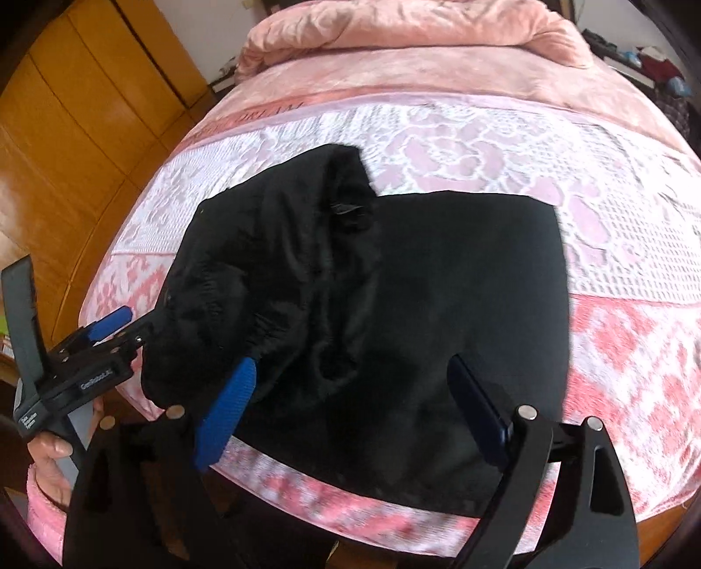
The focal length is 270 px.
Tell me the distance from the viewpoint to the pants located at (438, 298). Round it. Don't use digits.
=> Six inches
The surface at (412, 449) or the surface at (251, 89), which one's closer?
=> The surface at (412, 449)
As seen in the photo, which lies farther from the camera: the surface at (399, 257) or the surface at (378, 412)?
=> The surface at (399, 257)
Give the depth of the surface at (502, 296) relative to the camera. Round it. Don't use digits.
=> Six inches
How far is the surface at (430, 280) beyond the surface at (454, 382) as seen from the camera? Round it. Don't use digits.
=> Two inches
